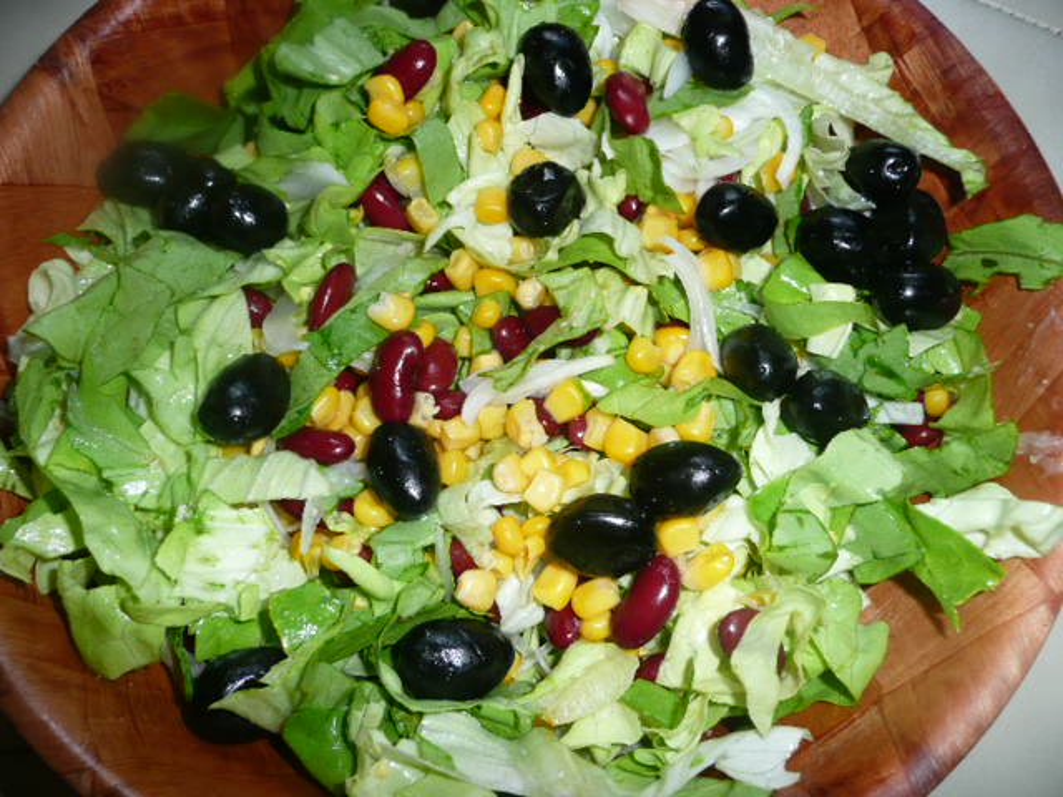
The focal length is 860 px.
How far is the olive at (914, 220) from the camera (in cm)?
21.6
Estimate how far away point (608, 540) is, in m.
0.179
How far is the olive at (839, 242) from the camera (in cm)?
21.4
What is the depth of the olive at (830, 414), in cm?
20.4
